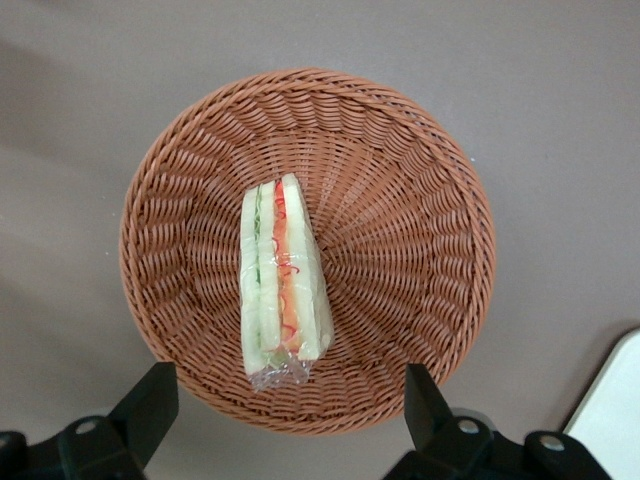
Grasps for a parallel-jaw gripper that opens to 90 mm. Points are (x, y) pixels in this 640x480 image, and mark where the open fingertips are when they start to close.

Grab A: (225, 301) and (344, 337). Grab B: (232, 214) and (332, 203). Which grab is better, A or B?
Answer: A

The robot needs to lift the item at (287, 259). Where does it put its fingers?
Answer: [[225, 299], [342, 328]]

